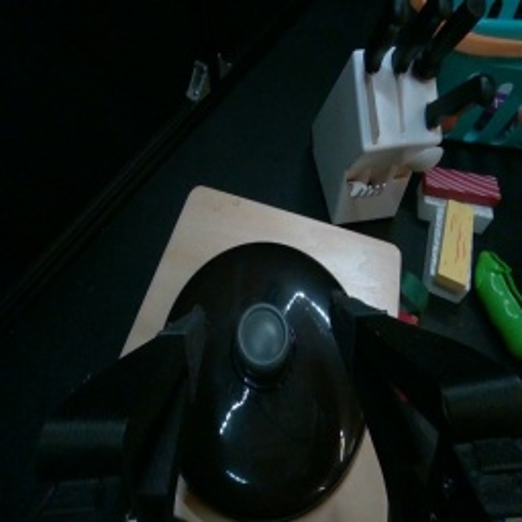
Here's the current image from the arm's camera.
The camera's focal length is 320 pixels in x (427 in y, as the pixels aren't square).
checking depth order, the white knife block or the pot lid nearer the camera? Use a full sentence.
The white knife block and the pot lid differ in depth, and the closer of them is the pot lid.

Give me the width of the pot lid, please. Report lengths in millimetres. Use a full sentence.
The estimated width of the pot lid is 23 mm.

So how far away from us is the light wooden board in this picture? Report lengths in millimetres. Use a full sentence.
The estimated depth of the light wooden board from the camera is 205 mm.

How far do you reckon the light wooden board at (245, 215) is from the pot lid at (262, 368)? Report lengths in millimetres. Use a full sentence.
Measured in 3D, the distance from the light wooden board to the pot lid is 90 mm.

